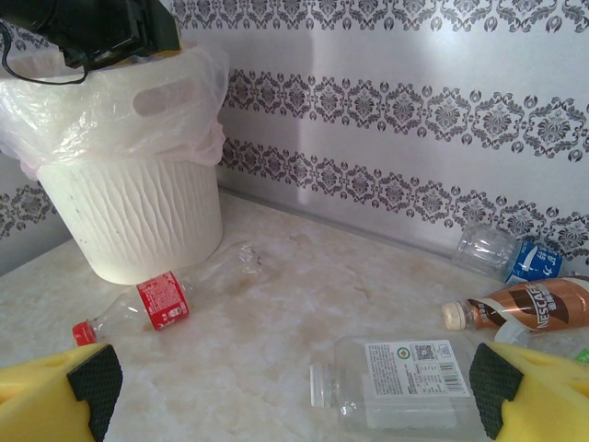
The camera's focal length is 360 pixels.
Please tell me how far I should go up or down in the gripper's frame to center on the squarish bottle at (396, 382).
Down by 20.1 centimeters.
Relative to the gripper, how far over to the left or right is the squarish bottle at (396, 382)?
Right by 9.3 centimeters.
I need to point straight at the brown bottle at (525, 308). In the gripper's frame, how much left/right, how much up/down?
Right by 25.5 centimeters and down by 18.4 centimeters.
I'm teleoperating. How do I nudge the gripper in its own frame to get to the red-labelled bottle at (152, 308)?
Left by 16.6 centimeters, down by 20.0 centimeters and forward by 26.9 centimeters.
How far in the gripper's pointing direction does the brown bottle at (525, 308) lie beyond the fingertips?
Approx. 24.7 centimeters.
